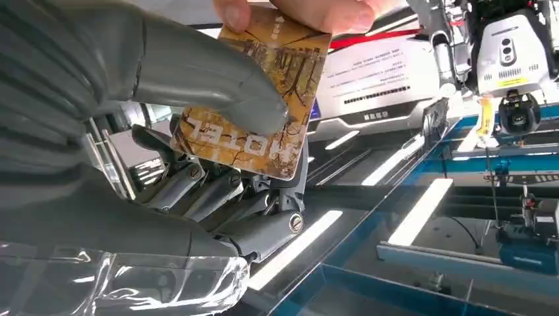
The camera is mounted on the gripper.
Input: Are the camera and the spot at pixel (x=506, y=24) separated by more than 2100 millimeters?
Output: No
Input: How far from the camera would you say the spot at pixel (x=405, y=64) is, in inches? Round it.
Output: 241
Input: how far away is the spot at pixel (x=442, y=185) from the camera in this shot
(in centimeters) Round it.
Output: 307
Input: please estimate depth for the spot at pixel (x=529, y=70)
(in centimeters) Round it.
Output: 136
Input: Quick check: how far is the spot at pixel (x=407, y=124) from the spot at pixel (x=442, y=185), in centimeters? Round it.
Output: 338
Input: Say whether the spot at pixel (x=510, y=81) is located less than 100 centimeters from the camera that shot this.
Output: No
